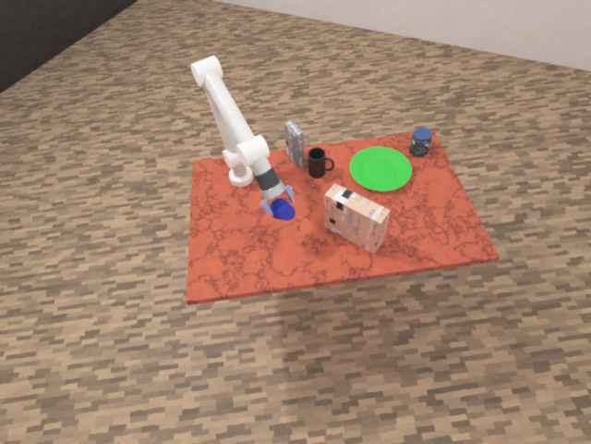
1. What's the length of the vector from the mug @ (318, 166) to point (90, 205) in feet?
5.7
2. What's the length of the vector from the cup @ (282, 209) to the jar @ (420, 142) in feet?
2.2
3. What's the length of the vector from point (380, 184) to the box @ (355, 217) in feet?
1.1
